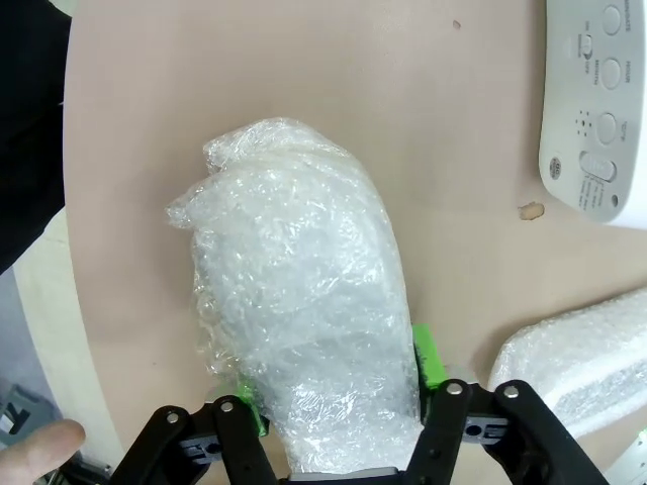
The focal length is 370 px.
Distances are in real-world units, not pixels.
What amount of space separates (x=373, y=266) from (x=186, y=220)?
53mm

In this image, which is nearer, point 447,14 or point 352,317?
point 352,317

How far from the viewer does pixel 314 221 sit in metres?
0.093

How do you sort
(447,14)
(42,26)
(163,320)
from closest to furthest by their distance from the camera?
1. (447,14)
2. (163,320)
3. (42,26)

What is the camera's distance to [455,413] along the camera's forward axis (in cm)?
8.8

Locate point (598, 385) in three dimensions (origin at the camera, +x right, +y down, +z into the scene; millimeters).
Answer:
(158, 80, 156)

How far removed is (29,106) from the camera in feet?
0.746

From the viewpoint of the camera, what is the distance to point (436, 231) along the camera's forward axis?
0.170 metres

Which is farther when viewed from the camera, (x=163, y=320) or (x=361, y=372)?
(x=163, y=320)

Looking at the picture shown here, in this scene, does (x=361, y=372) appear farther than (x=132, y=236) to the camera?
No

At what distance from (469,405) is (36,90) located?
0.374 metres

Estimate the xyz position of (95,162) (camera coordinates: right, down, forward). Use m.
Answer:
(-0.110, -0.041, 0.152)

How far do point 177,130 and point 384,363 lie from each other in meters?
0.127

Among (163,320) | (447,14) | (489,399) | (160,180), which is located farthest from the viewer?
(163,320)

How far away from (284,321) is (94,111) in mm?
136

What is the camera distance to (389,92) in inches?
5.62

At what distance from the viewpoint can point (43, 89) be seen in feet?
0.792

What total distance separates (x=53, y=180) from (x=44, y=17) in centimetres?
17.1

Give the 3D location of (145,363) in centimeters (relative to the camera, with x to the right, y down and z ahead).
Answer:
(-11.2, 7.4, 20.5)

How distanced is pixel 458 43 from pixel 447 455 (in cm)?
15.1

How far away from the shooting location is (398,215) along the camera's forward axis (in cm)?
16.6

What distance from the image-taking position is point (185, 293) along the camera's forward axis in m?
0.183

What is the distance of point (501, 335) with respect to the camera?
19.8 centimetres
